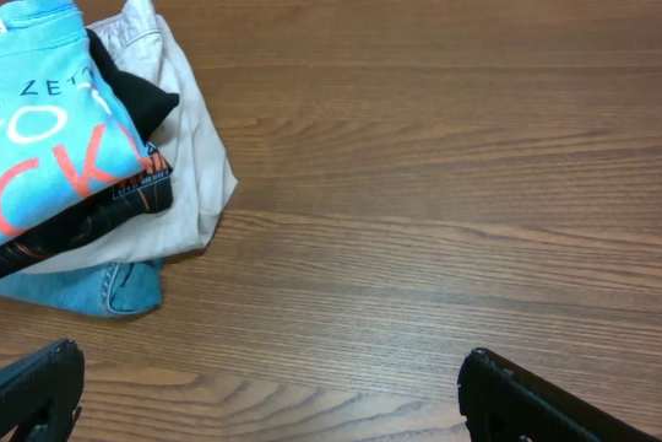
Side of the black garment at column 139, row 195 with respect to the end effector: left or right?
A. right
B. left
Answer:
B
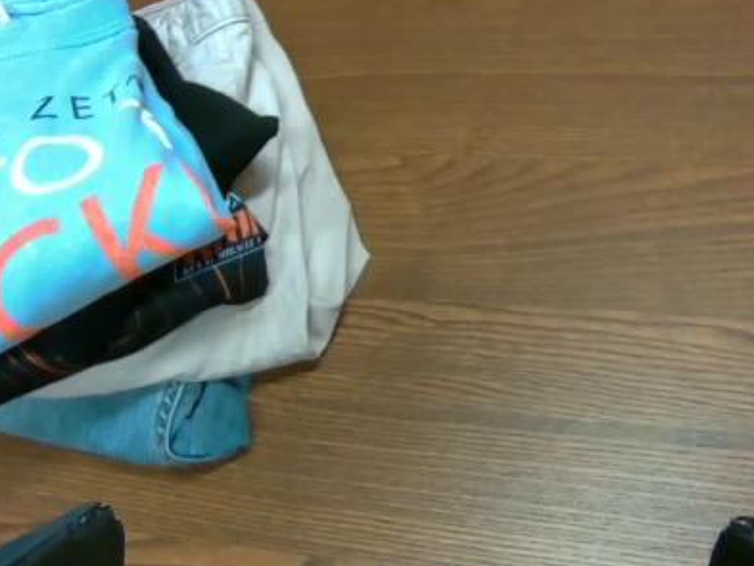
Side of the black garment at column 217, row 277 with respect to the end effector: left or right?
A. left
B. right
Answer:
A
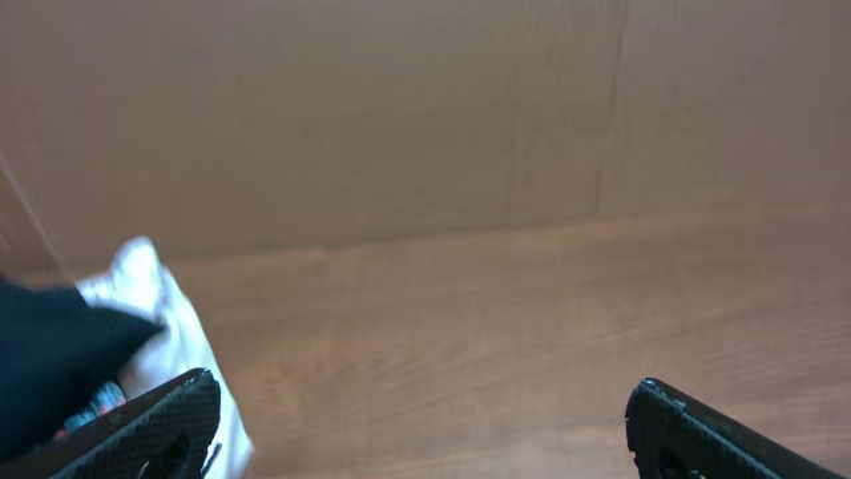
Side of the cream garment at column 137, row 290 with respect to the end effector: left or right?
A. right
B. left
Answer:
B
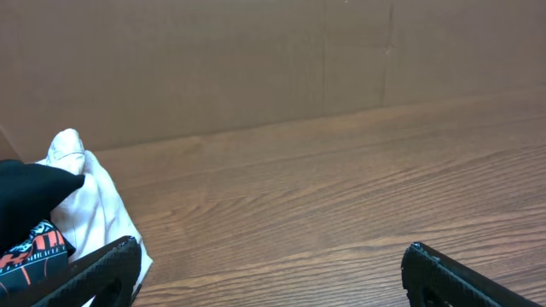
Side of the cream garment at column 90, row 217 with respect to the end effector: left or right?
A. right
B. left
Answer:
B
